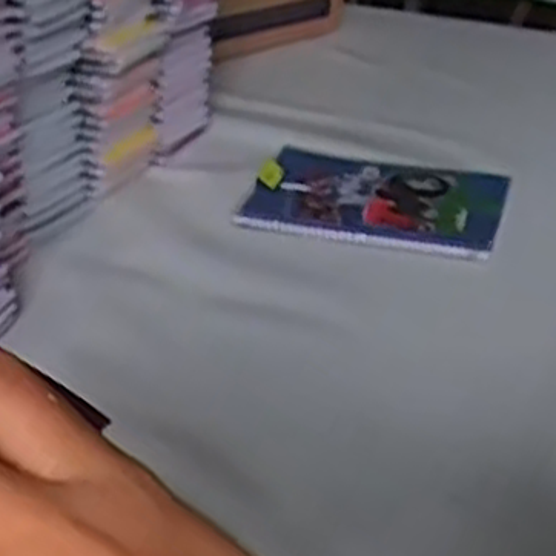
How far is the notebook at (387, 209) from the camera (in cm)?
91.4
